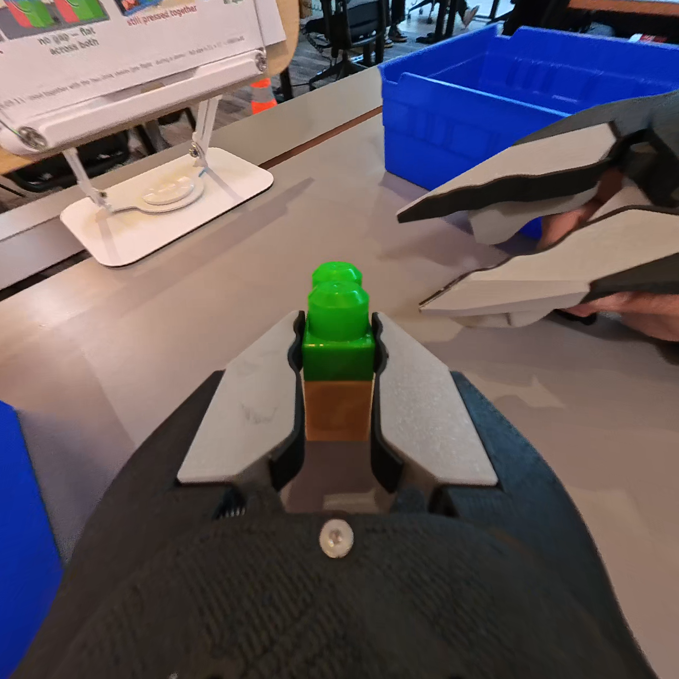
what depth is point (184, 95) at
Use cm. 23 cm from the camera.
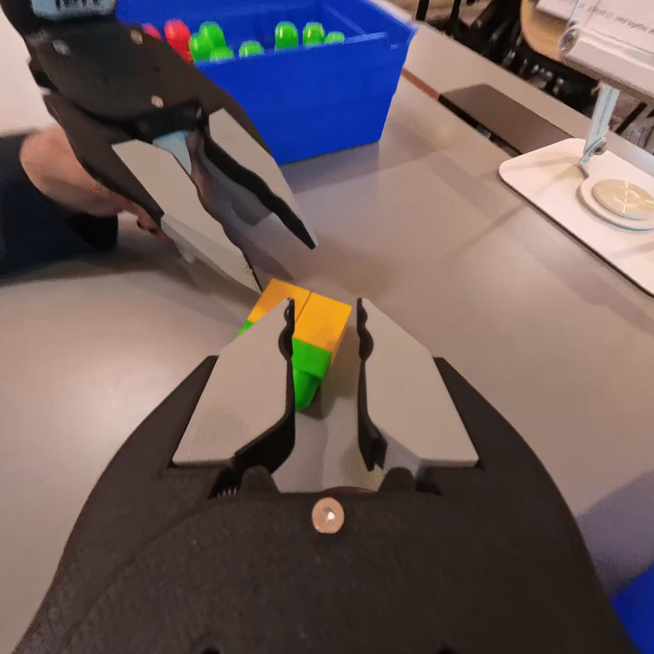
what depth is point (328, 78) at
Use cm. 26 cm from the camera.
